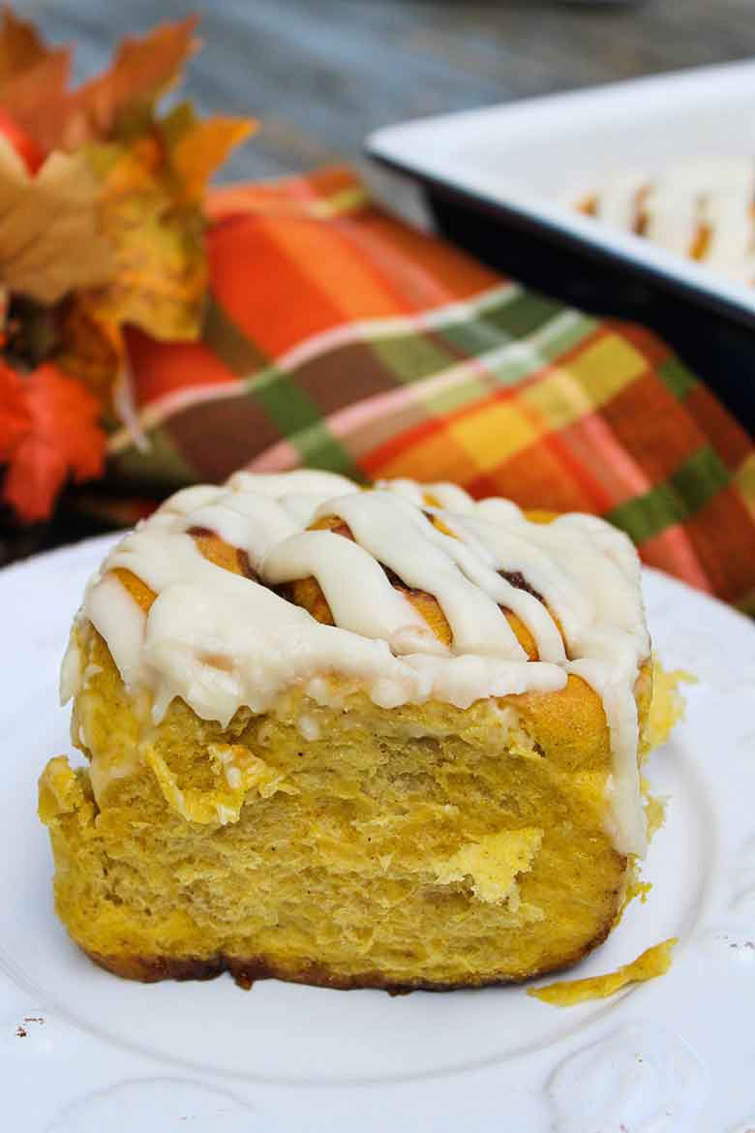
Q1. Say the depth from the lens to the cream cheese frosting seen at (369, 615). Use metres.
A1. 0.303 metres

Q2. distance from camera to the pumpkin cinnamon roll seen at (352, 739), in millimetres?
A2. 302 millimetres

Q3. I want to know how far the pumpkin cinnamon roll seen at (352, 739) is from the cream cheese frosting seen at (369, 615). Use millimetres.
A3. 18 millimetres

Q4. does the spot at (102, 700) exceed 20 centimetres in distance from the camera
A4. Yes

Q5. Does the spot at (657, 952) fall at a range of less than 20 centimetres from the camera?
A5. No

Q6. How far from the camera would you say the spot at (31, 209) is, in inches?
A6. 15.7 inches

